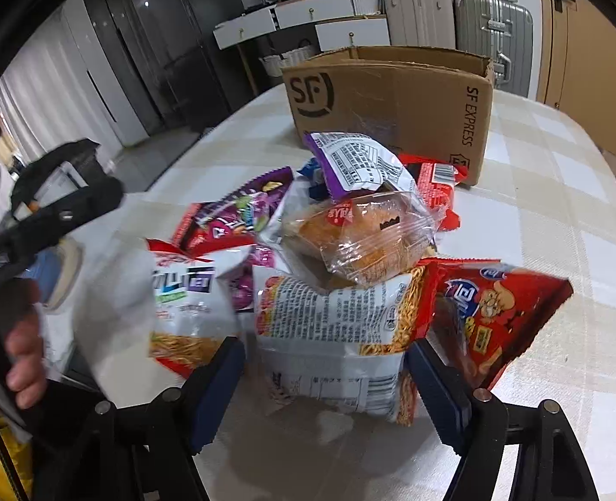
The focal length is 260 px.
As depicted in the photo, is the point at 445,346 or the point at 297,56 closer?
the point at 445,346

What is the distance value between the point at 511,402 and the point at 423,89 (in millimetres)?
228

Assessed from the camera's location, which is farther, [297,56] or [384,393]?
[297,56]

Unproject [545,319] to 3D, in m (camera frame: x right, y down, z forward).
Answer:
(0.087, 0.023, 0.064)

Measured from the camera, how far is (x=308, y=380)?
0.350ft

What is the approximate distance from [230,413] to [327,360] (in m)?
0.091

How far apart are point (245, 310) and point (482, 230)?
0.185m

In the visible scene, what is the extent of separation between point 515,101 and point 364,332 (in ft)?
1.698

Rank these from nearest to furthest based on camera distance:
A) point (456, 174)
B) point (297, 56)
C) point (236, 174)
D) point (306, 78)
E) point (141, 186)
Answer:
point (456, 174)
point (306, 78)
point (236, 174)
point (297, 56)
point (141, 186)

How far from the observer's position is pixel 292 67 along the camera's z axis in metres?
0.220

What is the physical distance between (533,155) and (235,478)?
42.7 centimetres

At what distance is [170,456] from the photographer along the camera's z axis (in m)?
0.044

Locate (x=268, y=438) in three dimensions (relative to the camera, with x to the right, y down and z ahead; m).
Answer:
(-0.026, 0.111, 0.127)

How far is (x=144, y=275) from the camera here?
245 mm

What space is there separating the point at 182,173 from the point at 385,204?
1.127ft

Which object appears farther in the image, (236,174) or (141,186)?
(141,186)

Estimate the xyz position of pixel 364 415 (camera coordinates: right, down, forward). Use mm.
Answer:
(31, 91, 123)

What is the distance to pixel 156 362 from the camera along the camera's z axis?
0.177m

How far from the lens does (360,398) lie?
9.9 centimetres

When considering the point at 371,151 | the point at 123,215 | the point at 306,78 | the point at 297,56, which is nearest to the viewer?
the point at 371,151

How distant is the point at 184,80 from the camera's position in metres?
1.422

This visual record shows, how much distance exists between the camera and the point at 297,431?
127mm

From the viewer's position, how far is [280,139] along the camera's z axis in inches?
13.37
